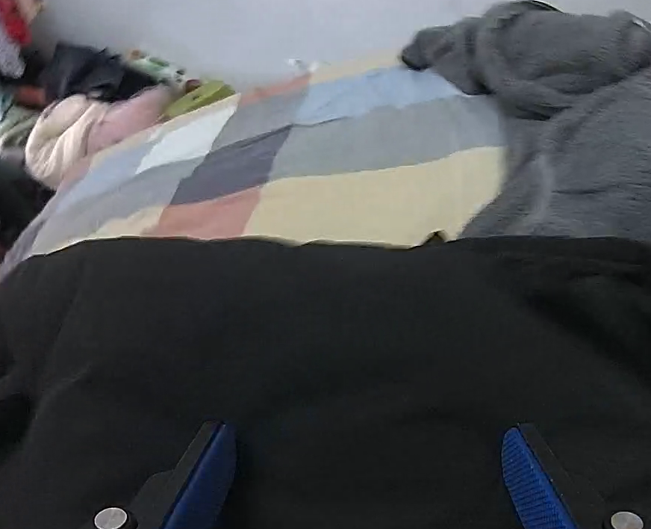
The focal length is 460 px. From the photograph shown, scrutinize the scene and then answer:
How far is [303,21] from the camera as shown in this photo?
161.5 centimetres

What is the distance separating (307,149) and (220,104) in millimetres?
401

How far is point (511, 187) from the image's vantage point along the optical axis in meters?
0.40

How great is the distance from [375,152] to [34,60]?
1.87 m

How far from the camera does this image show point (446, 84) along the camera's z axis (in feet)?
2.13

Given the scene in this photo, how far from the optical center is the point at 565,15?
0.46 meters

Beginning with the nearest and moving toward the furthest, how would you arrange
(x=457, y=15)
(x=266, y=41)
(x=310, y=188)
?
1. (x=310, y=188)
2. (x=457, y=15)
3. (x=266, y=41)

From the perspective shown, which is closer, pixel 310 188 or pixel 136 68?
pixel 310 188

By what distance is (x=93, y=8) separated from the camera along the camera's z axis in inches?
63.84

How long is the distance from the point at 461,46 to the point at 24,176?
1.77 meters

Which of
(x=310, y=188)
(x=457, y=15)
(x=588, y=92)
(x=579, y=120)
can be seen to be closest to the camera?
(x=579, y=120)

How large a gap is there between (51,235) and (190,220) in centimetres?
42.0

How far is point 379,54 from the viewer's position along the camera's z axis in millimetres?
833

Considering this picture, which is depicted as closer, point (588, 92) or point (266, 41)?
point (588, 92)

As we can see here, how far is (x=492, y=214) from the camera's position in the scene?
37.6 cm

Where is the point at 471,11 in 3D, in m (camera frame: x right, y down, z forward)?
(0.516, -0.955, 1.464)

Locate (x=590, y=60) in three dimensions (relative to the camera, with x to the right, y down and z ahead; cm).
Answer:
(29.2, -24.1, 42.1)

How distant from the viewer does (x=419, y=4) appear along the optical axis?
1491 mm

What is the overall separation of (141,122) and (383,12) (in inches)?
39.36

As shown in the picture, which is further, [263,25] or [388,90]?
[263,25]

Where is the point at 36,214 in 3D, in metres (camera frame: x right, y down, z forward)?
(-1.225, -0.240, 1.666)

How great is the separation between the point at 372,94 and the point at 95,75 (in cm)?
151.8

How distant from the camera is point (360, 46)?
1654mm
